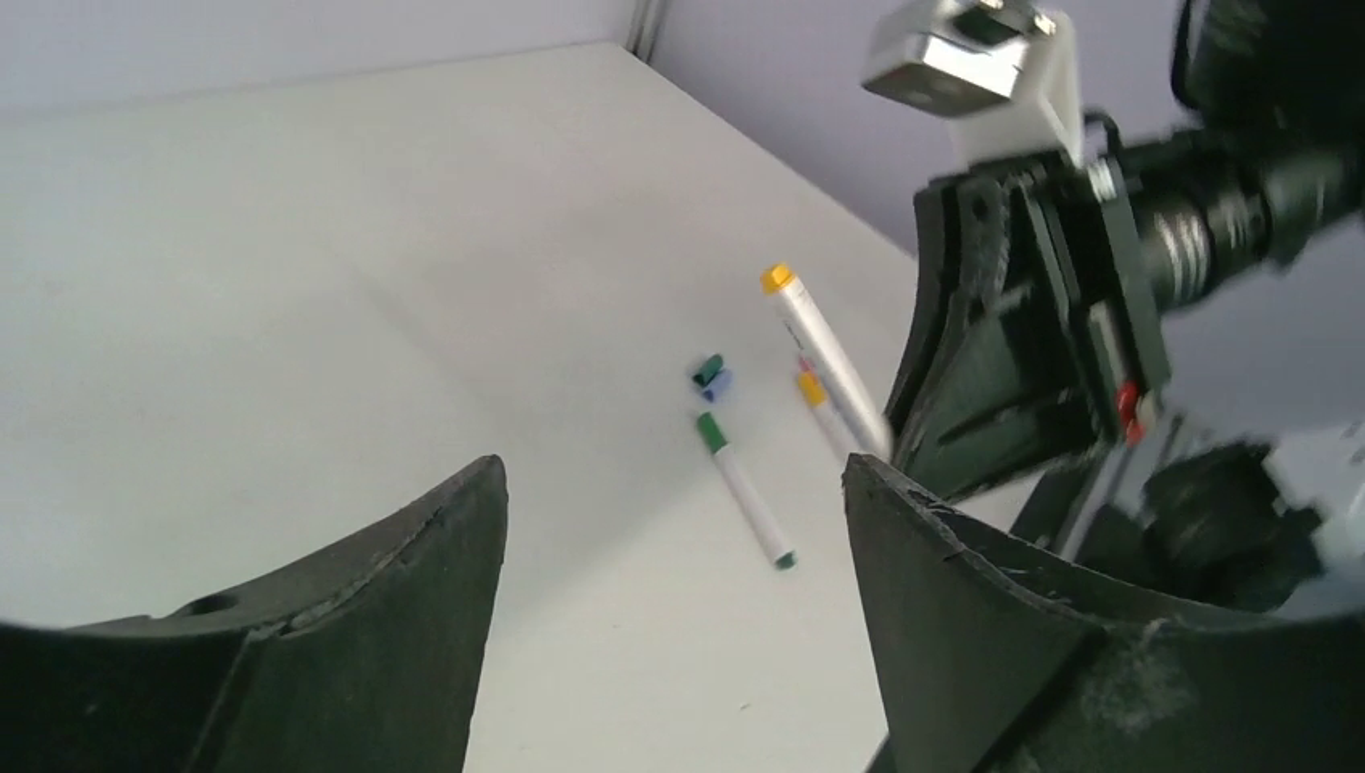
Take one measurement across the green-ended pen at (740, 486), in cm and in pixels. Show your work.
Physical size ≈ 12.2 cm
Opposite edges: (699, 416), (788, 567)
Apparent size = √((788 - 699)² + (567 - 416)²) = 175 px
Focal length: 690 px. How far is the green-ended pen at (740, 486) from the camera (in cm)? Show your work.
Depth = focal length × physical size / apparent size = 690 × 12.2 / 175 = 48.1 cm
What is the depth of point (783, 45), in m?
0.792
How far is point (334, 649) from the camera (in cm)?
7.3
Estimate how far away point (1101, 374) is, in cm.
22.2
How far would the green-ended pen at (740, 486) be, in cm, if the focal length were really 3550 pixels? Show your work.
Depth = focal length × physical size / apparent size = 3550 × 12.2 / 175 = 247.5 cm
